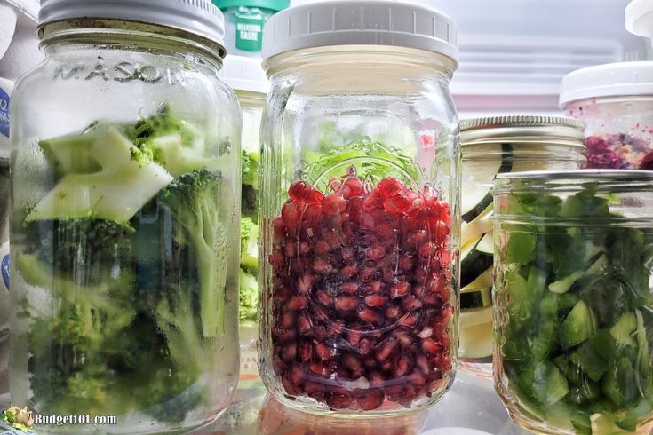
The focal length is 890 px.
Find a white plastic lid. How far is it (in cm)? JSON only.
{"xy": [244, 75], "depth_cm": 54.5}
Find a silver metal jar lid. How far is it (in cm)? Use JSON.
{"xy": [522, 130], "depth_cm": 54.4}
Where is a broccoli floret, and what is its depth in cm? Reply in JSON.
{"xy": [202, 239], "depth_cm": 45.4}
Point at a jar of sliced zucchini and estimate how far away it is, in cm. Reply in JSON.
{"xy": [476, 204], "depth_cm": 55.3}
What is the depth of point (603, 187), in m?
0.443
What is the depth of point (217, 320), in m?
0.466
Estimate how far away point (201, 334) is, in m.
0.455
